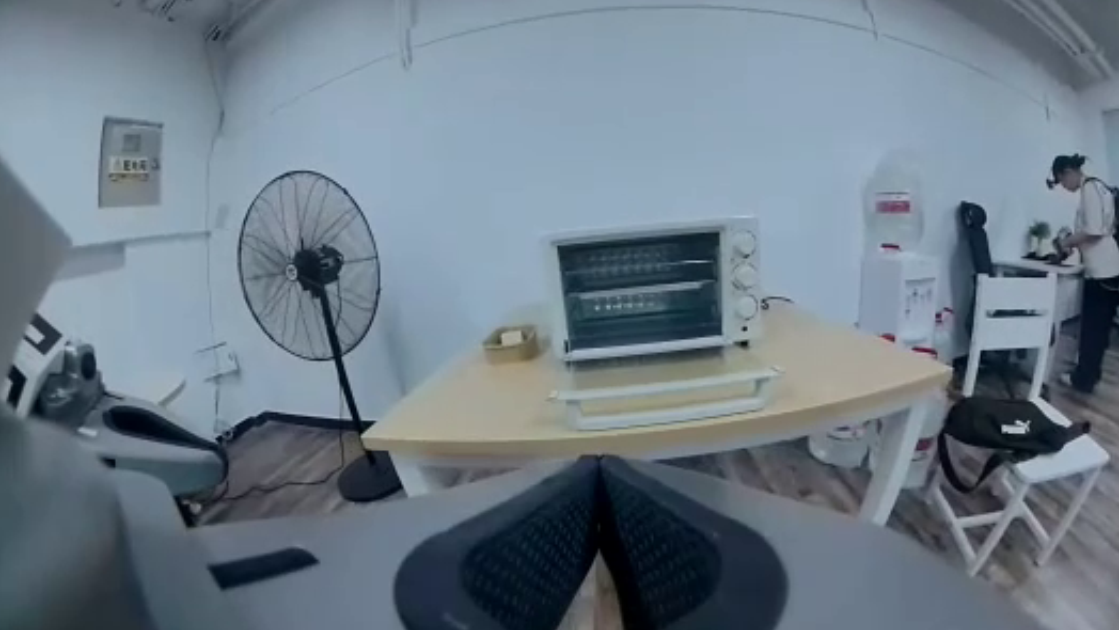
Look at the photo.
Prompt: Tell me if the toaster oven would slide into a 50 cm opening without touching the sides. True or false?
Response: true

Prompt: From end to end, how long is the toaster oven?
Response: about 40.5 cm

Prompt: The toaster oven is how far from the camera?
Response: about 62.6 cm

